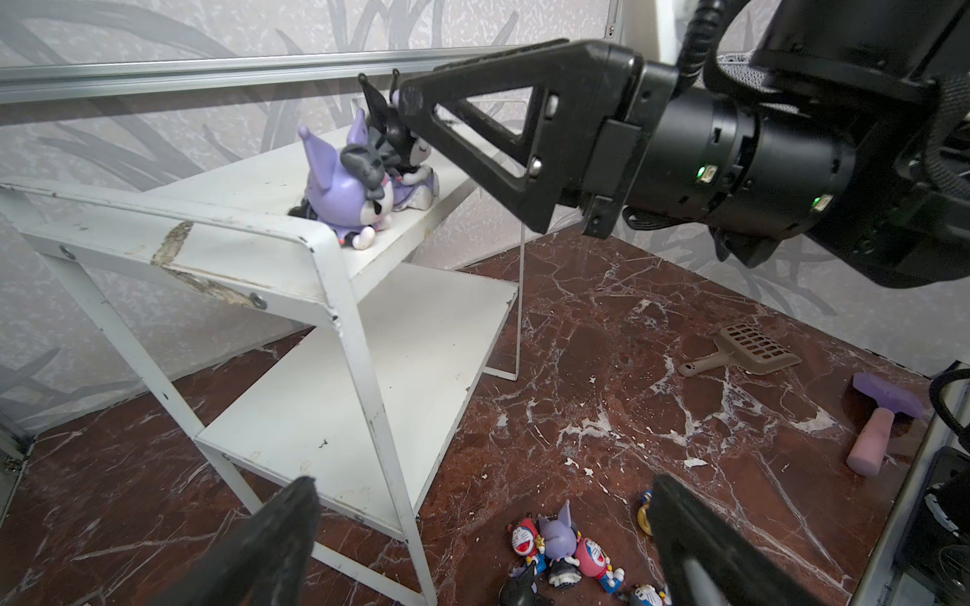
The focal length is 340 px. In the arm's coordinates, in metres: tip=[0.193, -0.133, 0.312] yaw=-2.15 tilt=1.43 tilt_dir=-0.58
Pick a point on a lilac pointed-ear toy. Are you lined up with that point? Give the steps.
Lilac pointed-ear toy: pixel (348, 194)
Spot straight below the gripper: below the picture
Error right in the picture ≈ -0.051 m
Error up in the picture ≈ 0.084 m
Picture right, in the arm's axes = (cos(yaw), sin(yaw)) = (cos(-2.15), sin(-2.15)) = (-0.547, -0.837)
Picture up, in the arm's axes = (-sin(yaw), cos(yaw)) = (0.837, -0.547)
Move = error right * picture right + error up * picture up = -0.051 * (-0.547, -0.837) + 0.084 * (0.837, -0.547) = (0.098, -0.003) m
Goal = tip + move = (0.193, -0.133) + (0.098, -0.003) = (0.291, -0.136) m
Distance to move = sqrt(0.098^2 + (-0.003)^2) = 0.098 m
Lined up (within 0.02 m)? 0.098 >= 0.02, so no
